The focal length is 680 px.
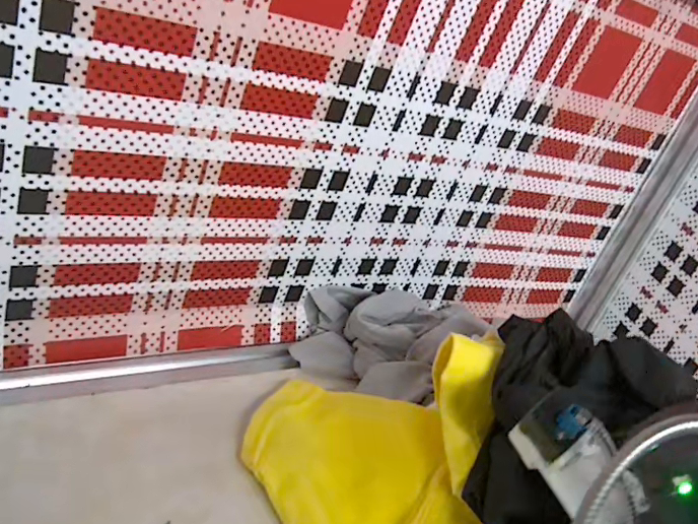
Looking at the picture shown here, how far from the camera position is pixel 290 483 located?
54.8 centimetres

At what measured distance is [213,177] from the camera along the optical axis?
60.0 cm

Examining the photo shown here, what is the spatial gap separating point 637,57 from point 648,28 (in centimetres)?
3.0

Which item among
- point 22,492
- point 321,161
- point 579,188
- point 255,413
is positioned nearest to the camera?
point 22,492

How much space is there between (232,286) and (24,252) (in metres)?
0.19

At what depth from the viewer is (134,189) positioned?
0.57 m

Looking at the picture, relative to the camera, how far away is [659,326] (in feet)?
2.97

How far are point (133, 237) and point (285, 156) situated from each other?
144 millimetres

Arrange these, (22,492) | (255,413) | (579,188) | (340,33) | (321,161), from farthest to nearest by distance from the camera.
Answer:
(579,188), (321,161), (255,413), (340,33), (22,492)

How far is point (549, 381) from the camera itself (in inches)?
20.21

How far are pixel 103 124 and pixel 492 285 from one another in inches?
20.91

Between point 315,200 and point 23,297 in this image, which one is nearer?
point 23,297

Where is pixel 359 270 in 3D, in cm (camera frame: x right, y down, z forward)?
(1.6, 1.0, 76.4)

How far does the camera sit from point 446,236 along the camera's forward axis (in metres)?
0.79

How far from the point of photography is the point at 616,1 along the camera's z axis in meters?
0.68

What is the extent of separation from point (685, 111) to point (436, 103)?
0.40 meters

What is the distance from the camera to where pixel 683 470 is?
304 mm

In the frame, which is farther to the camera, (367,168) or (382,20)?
(367,168)

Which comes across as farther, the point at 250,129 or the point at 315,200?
the point at 315,200

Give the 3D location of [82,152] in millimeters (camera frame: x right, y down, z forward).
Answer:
(-191, -73, 532)

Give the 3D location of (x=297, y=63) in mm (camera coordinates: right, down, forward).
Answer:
(-37, -148, 568)

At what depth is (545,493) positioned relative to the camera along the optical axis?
45.8cm

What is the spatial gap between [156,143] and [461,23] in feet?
0.92
